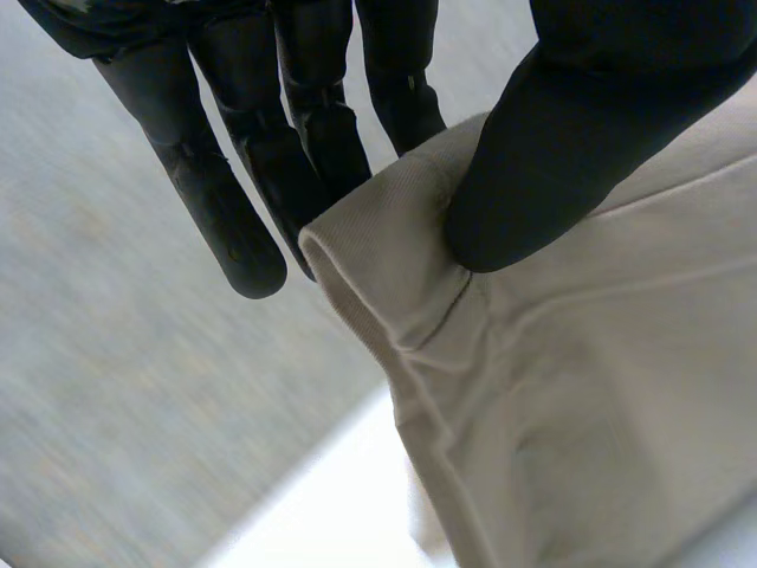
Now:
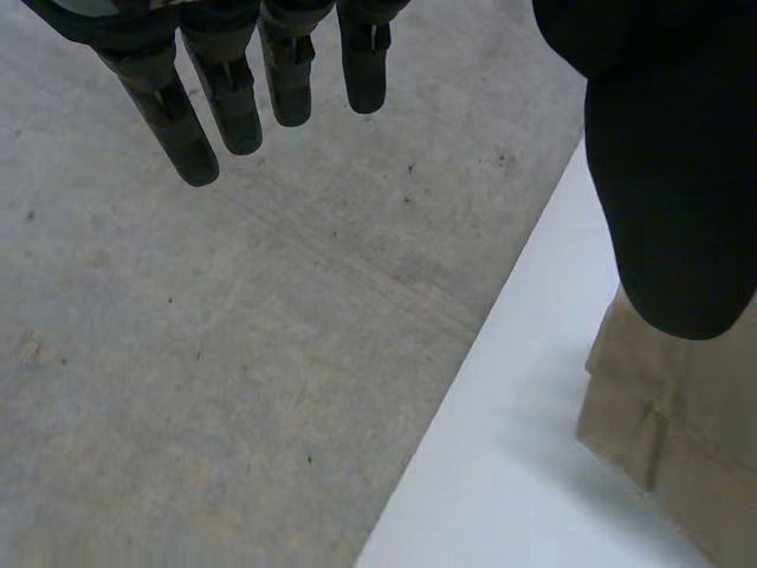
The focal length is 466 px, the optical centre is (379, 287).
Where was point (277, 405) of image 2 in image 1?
[275, 334]
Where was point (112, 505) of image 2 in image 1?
[119, 372]
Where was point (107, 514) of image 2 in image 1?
[112, 377]
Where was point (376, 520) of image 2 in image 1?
[323, 446]
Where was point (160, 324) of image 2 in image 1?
[201, 239]
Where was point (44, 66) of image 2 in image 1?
out of view
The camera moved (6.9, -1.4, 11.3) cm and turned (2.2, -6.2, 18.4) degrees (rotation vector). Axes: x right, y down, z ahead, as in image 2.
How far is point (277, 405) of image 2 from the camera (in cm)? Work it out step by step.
In image 1: (275, 334)
Lens distortion: small
Corrected for the turn = (275, 334) rotated by (-2.2, 6.2, -18.4) degrees = (348, 373)
Disparity in x = 348 - 277 = 71 px
Pixels from centre = 348 - 379 = -31 px
Depth = (focal length * move right - pixels from centre * move ahead) / disparity = (466 * 6.9 - (-31) * 11.3) / 71 = (3215.4 - (-350.3)) / 71 = 3565.7 / 71 = 50.2 cm
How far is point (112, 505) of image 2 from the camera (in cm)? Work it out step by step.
In image 1: (119, 372)
Lens distortion: small
Corrected for the turn = (119, 372) rotated by (-2.2, 6.2, -18.4) degrees = (219, 453)
Disparity in x = 219 - 112 = 107 px
Pixels from centre = 219 - 379 = -160 px
Depth = (focal length * move right - pixels from centre * move ahead) / disparity = (466 * 6.9 - (-160) * 11.3) / 107 = (3215.4 - (-1808)) / 107 = 5023.4 / 107 = 46.9 cm
